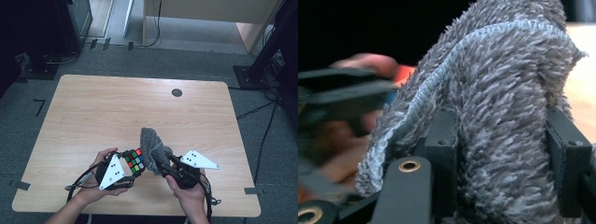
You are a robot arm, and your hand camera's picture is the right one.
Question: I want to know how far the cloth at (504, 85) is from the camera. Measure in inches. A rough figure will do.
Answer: ~3 inches.

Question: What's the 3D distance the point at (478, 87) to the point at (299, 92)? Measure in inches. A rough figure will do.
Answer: ~5 inches.

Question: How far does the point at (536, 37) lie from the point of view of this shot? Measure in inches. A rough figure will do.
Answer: ~3 inches.

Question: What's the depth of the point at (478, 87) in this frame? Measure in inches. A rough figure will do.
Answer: ~3 inches.

